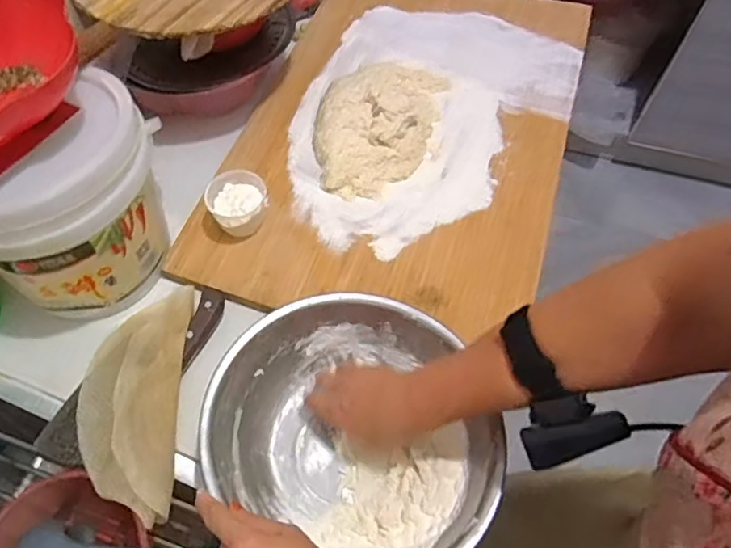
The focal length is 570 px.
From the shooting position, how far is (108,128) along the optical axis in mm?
539

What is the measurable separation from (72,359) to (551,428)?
1.706 feet

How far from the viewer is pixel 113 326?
2.116ft

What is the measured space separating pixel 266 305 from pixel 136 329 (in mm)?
157

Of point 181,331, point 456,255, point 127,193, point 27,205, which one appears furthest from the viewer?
point 456,255

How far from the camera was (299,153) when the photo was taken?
793mm

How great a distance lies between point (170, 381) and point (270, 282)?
0.16 metres

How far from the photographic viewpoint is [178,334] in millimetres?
624

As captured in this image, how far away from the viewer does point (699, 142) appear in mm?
1830

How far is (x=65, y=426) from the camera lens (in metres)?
0.58

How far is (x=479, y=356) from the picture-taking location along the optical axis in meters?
0.46

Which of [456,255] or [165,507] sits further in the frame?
[456,255]

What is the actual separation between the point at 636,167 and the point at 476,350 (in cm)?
174.0

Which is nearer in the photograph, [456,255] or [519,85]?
[456,255]

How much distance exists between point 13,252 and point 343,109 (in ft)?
1.54

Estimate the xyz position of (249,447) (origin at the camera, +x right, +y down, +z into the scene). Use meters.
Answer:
(-0.121, 0.176, 0.575)

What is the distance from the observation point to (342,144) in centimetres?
75.8

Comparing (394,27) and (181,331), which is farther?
(394,27)

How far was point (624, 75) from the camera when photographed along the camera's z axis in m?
1.90

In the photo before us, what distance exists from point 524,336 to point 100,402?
0.44m

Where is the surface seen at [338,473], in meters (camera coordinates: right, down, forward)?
(-0.031, 0.200, 0.583)

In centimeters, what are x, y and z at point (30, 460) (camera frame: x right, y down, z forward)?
(-41.4, 23.1, 65.9)

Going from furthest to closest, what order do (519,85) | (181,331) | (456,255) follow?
(519,85) → (456,255) → (181,331)
